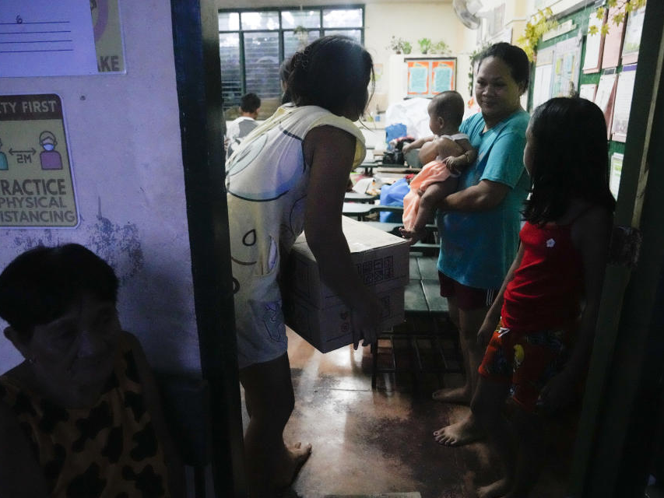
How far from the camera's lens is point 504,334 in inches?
56.0

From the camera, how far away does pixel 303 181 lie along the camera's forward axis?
3.95 ft

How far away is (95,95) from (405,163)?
468 cm

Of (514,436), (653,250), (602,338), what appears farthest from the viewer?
(514,436)

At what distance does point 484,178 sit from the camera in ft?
5.68

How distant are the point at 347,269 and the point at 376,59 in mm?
7475

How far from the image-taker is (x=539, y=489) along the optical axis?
177cm

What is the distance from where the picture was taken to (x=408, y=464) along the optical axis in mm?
1886

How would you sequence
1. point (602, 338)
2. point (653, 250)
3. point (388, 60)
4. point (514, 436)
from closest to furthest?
1. point (653, 250)
2. point (602, 338)
3. point (514, 436)
4. point (388, 60)

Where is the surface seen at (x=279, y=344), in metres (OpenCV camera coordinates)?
(-0.14, 0.26, 1.28)

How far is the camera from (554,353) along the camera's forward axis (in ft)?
4.45

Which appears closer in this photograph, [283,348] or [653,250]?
[653,250]

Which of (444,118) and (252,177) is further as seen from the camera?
(444,118)

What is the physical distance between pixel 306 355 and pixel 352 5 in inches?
278

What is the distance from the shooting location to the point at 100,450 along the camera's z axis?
0.94m

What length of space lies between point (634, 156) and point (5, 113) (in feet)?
4.60

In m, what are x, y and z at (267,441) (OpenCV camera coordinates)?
(-0.20, 0.58, 1.44)

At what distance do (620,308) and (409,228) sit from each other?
41.9 inches

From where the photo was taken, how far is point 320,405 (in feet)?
7.43

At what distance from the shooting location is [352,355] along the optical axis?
2.72 metres

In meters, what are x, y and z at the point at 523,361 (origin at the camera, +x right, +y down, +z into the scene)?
(0.55, 0.32, 1.37)

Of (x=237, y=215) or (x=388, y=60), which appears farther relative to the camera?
(x=388, y=60)

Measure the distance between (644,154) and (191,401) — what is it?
3.79 ft
